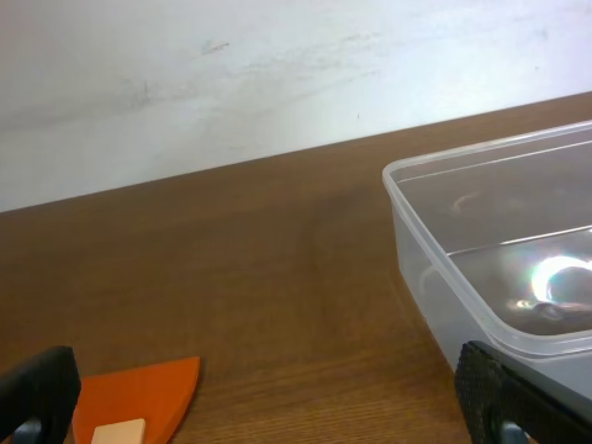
How far left or right of the fingertips is the orange scraper (centimeters)? Just the number. Positive means right. -> -9.1
is the container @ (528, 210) left of the jaws
(Y/N) -> N
From the camera, how far is the container (centimeters)? Just the number. -> 33.6
